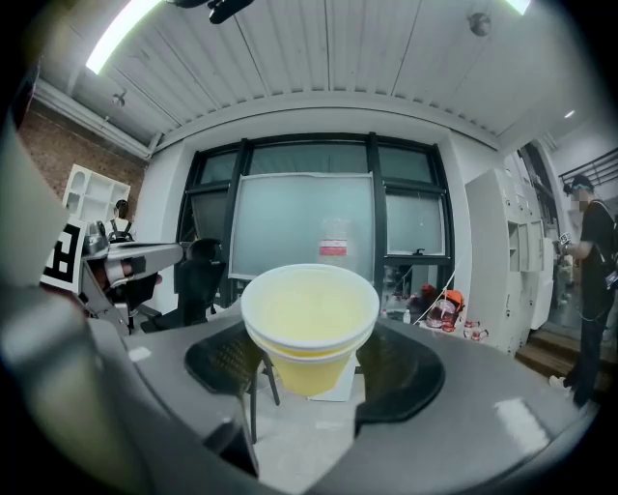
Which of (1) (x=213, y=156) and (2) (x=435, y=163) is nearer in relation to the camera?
(2) (x=435, y=163)

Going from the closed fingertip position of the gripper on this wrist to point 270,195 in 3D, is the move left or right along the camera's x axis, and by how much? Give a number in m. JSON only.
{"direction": "left", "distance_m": 0.460}

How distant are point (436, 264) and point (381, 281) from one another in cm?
70.2

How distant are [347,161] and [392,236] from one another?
104.0 cm

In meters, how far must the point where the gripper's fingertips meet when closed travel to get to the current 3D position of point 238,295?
1.84

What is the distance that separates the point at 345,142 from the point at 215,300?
2.52m

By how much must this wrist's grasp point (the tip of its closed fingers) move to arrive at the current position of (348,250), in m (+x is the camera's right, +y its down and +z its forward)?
(0.225, -0.003, 0.736)

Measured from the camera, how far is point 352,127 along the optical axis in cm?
145.0

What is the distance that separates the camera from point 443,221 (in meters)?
1.34

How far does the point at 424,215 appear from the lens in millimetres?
1405

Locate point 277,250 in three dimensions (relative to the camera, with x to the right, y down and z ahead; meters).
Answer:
(-0.363, 0.092, 1.547)

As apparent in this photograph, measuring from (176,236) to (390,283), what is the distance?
2.87 meters

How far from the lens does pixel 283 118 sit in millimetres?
1367

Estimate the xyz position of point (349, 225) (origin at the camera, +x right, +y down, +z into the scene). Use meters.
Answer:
(0.225, -0.099, 0.846)

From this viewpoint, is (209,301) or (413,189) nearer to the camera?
(209,301)

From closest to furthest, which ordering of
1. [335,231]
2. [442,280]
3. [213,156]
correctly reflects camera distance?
[335,231]
[442,280]
[213,156]

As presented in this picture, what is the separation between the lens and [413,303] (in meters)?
1.52

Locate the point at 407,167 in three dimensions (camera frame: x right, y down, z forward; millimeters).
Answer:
(1237, -953, 1543)

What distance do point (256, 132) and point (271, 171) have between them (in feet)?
1.88

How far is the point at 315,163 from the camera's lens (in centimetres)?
167.6

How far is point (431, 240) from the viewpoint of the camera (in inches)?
54.07

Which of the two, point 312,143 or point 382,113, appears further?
point 312,143

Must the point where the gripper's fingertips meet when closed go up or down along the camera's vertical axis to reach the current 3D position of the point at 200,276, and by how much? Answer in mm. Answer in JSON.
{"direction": "down", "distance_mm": 163}

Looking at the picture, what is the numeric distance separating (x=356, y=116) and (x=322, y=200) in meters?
1.06

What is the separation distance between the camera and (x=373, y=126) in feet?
4.54

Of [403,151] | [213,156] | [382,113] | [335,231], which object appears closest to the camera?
[335,231]

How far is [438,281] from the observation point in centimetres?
139.5
